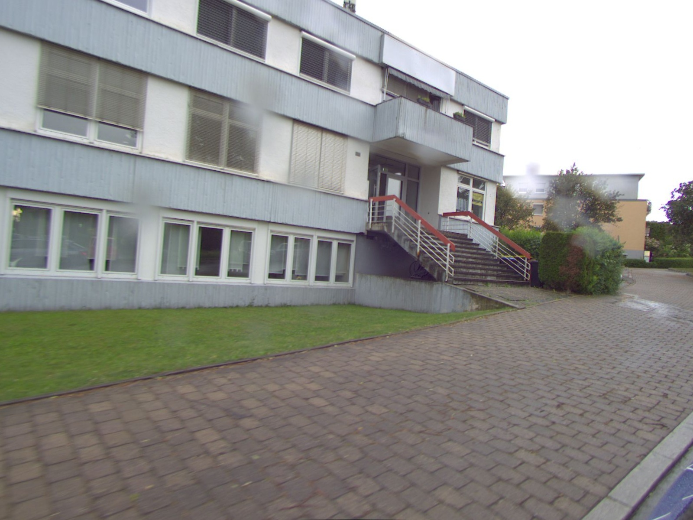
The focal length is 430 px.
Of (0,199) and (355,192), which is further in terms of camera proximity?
(355,192)

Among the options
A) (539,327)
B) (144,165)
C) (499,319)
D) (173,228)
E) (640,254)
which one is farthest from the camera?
(640,254)

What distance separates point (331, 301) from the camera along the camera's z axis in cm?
1463

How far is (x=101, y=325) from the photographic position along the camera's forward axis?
7542 millimetres

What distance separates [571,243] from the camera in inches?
537

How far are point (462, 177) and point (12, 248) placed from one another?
1745 cm

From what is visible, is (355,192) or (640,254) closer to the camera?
(355,192)

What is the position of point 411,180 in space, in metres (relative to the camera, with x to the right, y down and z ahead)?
(2.94, -3.47, 19.25)

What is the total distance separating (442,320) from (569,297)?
6.40m

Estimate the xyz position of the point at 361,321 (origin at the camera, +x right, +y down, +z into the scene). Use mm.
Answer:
(305, 1242, 9066)

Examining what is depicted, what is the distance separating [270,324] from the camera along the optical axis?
8267 millimetres

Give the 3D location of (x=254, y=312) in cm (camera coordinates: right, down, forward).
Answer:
(-230, 126, 1090)

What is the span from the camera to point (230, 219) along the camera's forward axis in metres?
12.5

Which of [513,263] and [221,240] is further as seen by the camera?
[513,263]

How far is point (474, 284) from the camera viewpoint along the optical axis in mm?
12357

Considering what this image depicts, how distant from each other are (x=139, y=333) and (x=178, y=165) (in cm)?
570

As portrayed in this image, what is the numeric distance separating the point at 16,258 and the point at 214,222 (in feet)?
14.7

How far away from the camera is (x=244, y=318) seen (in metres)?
9.10

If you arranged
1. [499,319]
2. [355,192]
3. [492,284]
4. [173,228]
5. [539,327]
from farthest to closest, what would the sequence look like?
[355,192]
[492,284]
[173,228]
[499,319]
[539,327]

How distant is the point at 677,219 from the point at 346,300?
25001 mm

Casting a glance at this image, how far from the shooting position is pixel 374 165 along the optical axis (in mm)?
16481

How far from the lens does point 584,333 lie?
24.6 feet

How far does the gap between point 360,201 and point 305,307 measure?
4.39 meters
